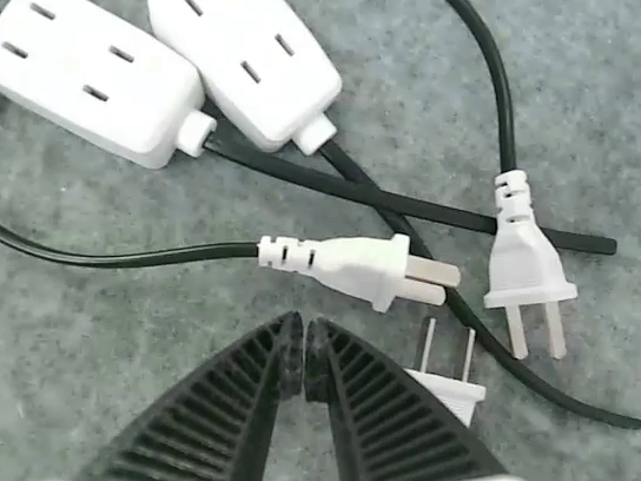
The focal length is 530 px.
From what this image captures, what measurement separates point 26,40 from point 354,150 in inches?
3.54

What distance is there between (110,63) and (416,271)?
3.80 inches

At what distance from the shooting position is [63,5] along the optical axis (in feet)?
0.461

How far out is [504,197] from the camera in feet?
0.503

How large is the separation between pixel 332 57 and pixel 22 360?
122 millimetres

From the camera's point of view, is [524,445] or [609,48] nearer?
[524,445]

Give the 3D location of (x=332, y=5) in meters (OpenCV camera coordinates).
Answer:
(0.004, -0.074, 0.168)

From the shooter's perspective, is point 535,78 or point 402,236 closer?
point 402,236

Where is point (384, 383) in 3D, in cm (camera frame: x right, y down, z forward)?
(1.2, 2.8, 10.2)

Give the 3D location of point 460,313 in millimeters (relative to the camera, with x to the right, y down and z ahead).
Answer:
(41, 21, 154)

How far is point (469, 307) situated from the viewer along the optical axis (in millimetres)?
157

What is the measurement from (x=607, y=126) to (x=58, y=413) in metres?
0.184

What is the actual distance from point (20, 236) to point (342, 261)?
3.39 inches

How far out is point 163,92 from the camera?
0.140 meters

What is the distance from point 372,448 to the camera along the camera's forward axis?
8.4cm

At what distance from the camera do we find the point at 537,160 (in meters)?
0.166

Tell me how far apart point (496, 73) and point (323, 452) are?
0.126 metres

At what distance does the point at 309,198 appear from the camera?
0.516 ft

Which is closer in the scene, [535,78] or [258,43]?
[258,43]

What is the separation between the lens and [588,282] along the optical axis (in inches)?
6.37

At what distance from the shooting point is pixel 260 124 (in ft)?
0.474
